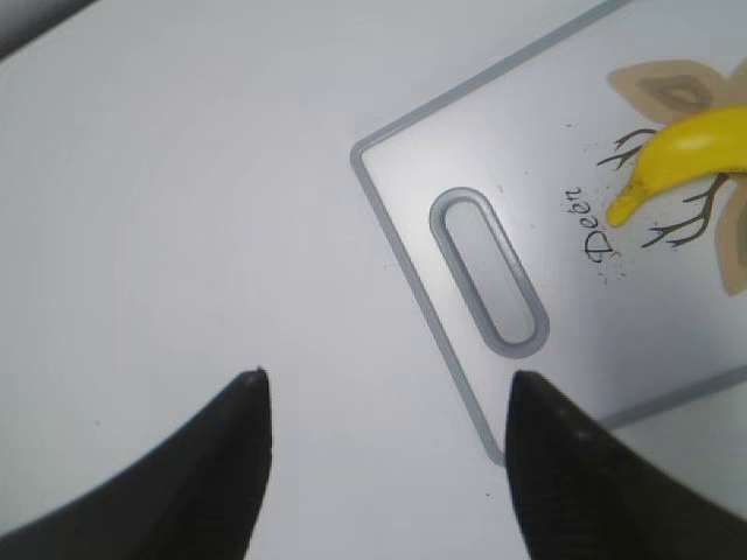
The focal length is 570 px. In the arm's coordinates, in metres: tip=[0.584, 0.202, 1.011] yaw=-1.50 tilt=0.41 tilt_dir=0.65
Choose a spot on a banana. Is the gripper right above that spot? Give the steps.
Banana: at (706, 142)
Spot straight below the gripper: (471, 311)
Offset right in the picture: about 0.117 m
Offset up in the picture: about 0.092 m
Picture right, in the arm's axes = (cos(yaw), sin(yaw)) = (cos(-1.50), sin(-1.50)) = (0.071, -0.997)
Picture up, in the arm's axes = (-sin(yaw), cos(yaw)) = (0.997, 0.071)
Move = offset right * picture right + offset up * picture up = 0.117 * (0.071, -0.997) + 0.092 * (0.997, 0.071) = (0.100, -0.110) m
New position = tip + move = (0.584, 0.202) + (0.100, -0.110) = (0.684, 0.092) m
Distance to move = sqrt(0.100^2 + (-0.110)^2) = 0.149 m
Lined up (within 0.02 m)? 0.149 >= 0.02, so no
